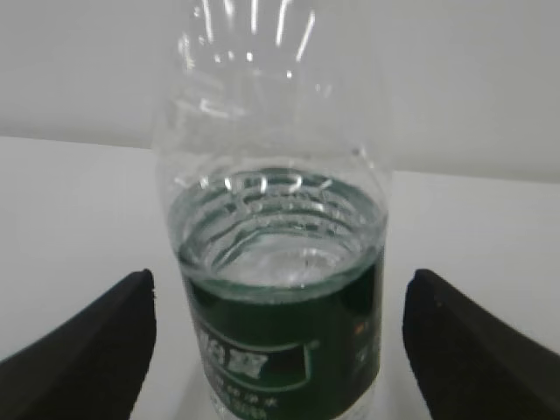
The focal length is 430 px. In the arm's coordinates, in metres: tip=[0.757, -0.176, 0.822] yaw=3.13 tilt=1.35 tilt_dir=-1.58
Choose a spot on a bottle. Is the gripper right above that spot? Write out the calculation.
Bottle: at (271, 142)
Spot straight below the gripper: (274, 406)
Offset right in the picture: about 0.000 m
Offset up in the picture: about 0.211 m
Picture right, in the arm's axes = (cos(yaw), sin(yaw)) = (cos(3.13), sin(3.13)) = (-1.000, 0.012)
Picture up, in the arm's axes = (-sin(yaw), cos(yaw)) = (-0.012, -1.000)
Move = offset right * picture right + offset up * picture up = 0.000 * (-1.000, 0.012) + 0.211 * (-0.012, -1.000) = (-0.003, -0.211) m
New position = tip + move = (0.757, -0.176) + (-0.003, -0.211) = (0.754, -0.387) m
Distance to move = sqrt((-0.003)^2 + (-0.211)^2) = 0.211 m
Lined up (within 0.02 m)? 0.211 >= 0.02, so no
